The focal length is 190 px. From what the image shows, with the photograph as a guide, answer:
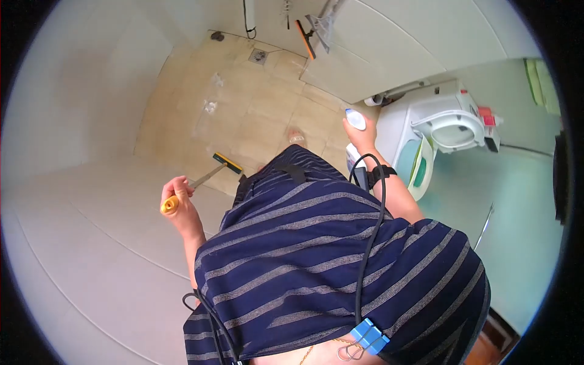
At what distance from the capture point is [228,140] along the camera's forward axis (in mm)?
1214

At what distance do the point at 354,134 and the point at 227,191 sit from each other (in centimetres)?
99.5

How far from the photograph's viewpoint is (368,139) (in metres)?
0.432

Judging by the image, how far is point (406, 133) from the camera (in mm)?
925

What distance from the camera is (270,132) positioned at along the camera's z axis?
4.074 ft

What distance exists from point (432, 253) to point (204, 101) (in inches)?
54.86

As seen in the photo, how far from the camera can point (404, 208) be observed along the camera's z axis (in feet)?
1.066

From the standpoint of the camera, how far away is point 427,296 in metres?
0.107

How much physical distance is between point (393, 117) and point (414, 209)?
3.525 feet

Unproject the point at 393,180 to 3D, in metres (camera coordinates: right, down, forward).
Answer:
(0.250, 0.005, 0.372)

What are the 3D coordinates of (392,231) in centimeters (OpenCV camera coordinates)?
(12.7, 6.2, 18.5)

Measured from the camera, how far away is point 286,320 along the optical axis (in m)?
0.128

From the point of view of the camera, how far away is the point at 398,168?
940 mm

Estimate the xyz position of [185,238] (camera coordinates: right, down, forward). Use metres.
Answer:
(-0.194, 0.119, 0.320)

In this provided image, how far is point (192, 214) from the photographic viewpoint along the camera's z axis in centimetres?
31.3
